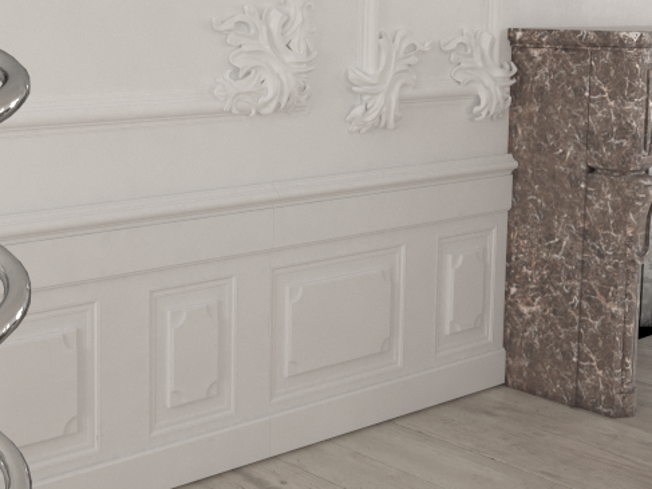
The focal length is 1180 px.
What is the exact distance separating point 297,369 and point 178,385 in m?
0.45

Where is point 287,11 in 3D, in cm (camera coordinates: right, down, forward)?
(-11, -66, 330)

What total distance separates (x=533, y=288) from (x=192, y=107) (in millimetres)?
1563

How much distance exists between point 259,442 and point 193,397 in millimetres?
303

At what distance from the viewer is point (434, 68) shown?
3790mm

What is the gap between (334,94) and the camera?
3.49m

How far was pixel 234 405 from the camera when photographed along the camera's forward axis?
11.1ft

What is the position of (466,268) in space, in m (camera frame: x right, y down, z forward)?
(0.46, 0.08, 4.03)

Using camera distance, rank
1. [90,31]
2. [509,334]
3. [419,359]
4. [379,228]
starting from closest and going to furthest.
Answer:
[90,31], [379,228], [419,359], [509,334]

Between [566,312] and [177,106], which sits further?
[566,312]

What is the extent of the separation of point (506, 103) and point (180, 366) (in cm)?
151

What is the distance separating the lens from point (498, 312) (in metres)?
4.21

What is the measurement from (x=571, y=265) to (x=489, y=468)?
2.69 ft

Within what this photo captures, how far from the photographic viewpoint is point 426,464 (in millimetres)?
3537

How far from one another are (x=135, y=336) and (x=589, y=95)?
170 cm

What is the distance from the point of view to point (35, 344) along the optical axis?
9.42 ft

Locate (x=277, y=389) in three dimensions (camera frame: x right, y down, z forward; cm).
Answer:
(-14, 42, 352)

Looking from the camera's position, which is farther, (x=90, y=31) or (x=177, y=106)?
(x=177, y=106)

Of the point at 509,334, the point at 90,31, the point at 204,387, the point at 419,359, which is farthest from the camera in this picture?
the point at 509,334

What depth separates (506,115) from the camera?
409 centimetres

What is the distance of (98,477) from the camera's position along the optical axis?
307 cm

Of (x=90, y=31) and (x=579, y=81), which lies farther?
(x=579, y=81)

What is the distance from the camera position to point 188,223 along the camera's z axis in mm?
3144
